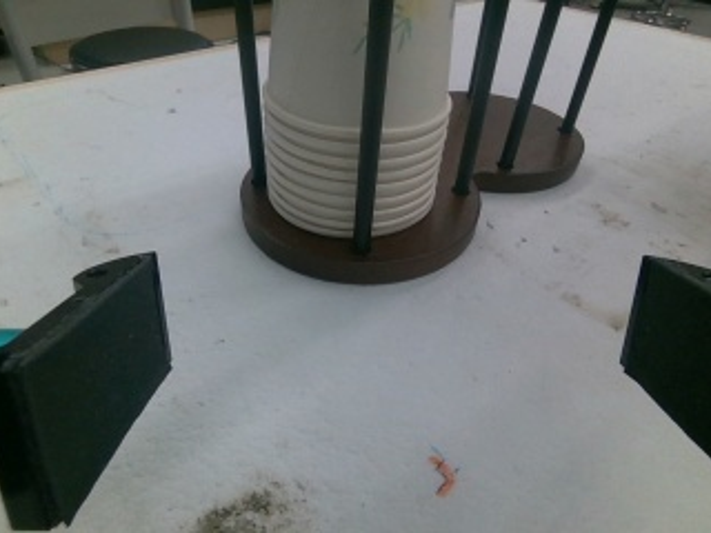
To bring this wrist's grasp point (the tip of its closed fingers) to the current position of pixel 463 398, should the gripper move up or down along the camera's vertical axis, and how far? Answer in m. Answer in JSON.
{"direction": "down", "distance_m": 0.033}

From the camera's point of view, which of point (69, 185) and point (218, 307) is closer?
point (218, 307)

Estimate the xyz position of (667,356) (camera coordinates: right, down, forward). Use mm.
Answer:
(56, 16, 87)

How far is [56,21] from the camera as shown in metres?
1.489

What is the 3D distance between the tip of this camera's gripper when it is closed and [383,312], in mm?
63

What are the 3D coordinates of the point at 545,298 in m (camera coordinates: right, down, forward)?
(0.073, 0.012, 0.185)

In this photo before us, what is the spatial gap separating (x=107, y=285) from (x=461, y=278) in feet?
0.465

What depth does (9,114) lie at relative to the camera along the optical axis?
0.949 ft

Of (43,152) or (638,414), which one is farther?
(43,152)

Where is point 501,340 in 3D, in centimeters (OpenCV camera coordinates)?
(5.0, 2.6, 16.8)

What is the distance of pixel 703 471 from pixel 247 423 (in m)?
0.129

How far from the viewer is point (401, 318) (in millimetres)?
174

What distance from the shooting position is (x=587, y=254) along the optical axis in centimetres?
20.9

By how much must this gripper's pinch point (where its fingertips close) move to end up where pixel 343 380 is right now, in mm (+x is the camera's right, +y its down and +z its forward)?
(-12, 29, 38)

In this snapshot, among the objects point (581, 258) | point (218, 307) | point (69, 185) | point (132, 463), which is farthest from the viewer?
point (69, 185)

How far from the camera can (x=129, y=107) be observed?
0.305 metres

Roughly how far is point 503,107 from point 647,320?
23.9cm

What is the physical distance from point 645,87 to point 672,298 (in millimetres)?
369

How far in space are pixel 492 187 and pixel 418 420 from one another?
140 mm

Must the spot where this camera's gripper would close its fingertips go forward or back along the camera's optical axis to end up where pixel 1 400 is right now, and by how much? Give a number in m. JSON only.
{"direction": "back", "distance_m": 0.059}

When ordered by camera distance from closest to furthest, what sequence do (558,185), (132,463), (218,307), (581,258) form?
1. (132,463)
2. (218,307)
3. (581,258)
4. (558,185)

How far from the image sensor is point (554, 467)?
13.3cm

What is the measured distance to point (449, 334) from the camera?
0.169 metres

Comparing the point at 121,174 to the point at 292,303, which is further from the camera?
the point at 121,174

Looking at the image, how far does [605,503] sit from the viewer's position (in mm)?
126

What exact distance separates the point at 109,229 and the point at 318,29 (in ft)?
0.410

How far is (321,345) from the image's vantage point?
0.533ft
